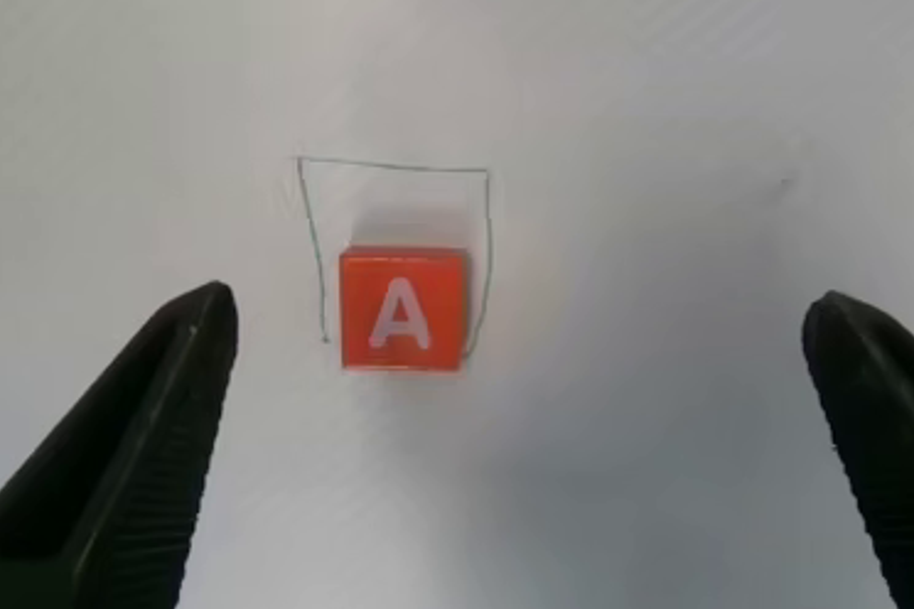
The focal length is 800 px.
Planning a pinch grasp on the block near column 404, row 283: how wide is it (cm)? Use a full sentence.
To grasp the block near column 404, row 283, the gripper must open about 3.0 centimetres.
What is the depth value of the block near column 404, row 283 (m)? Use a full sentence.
In camera coordinates, the block near column 404, row 283 has a depth of 0.193 metres.
